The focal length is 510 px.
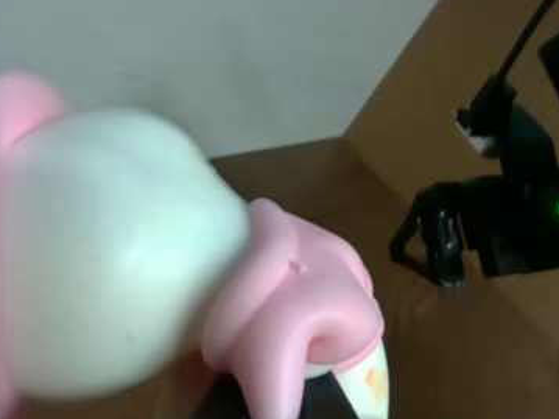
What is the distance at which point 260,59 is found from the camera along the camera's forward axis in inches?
25.22

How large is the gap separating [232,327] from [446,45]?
34.92 inches

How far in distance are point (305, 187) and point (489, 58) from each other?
0.368 m

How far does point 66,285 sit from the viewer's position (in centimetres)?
8.7

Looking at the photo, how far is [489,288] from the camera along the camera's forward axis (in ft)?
2.915

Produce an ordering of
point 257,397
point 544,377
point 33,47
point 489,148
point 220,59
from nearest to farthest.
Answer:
point 257,397, point 489,148, point 33,47, point 220,59, point 544,377

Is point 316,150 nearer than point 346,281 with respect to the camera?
No

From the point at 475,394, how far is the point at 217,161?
467 millimetres

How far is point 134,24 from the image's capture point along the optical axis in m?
0.456

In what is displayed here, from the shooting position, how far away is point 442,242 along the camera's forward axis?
1.094ft

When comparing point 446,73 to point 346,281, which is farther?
point 446,73

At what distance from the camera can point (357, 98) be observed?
0.937 meters

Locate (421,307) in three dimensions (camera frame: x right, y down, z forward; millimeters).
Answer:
(203, 140, 735)

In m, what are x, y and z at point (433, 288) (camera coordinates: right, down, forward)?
(0.237, 0.122, 0.790)

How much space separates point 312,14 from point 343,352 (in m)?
0.619

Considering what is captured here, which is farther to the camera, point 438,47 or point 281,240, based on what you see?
point 438,47

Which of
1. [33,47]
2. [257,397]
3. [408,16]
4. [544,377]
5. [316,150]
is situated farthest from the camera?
[316,150]

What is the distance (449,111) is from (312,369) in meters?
0.872

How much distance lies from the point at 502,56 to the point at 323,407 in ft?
2.837

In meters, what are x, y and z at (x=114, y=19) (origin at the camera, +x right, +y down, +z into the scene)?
(-0.146, -0.167, 0.436)

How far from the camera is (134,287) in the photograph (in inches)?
3.46

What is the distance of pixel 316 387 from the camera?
7.8 centimetres

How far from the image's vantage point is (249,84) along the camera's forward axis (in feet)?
2.187
